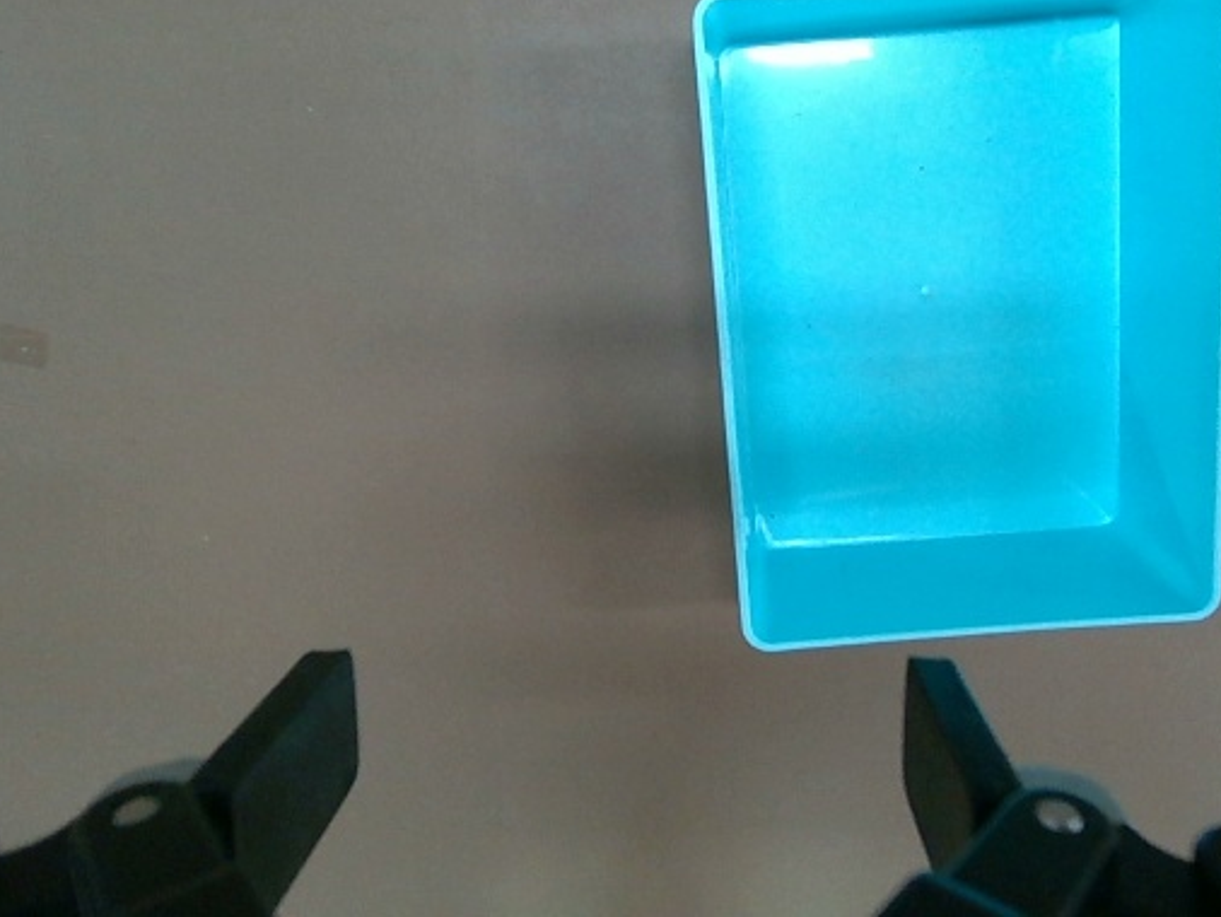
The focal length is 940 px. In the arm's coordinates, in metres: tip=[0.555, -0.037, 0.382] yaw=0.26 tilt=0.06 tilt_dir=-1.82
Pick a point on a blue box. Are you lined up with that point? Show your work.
Blue box: pixel (971, 170)
Spot straight below the gripper: (693, 336)
Error right in the picture ≈ 0.157 m
Error up in the picture ≈ 0.093 m
Picture right, in the arm's axes = (cos(yaw), sin(yaw)) = (cos(0.26), sin(0.26)) = (0.966, 0.257)
Picture up, in the arm's axes = (-sin(yaw), cos(yaw)) = (-0.257, 0.966)
Move = error right × picture right + error up × picture up = 0.157 × (0.966, 0.257) + 0.093 × (-0.257, 0.966) = (0.128, 0.130) m
Goal = tip + move = (0.555, -0.037) + (0.128, 0.130) = (0.683, 0.093) m
Length of the move = √(0.128² + 0.130²) = 0.182 m
Lined up (within 0.02 m)? 0.182 ≥ 0.02, so no
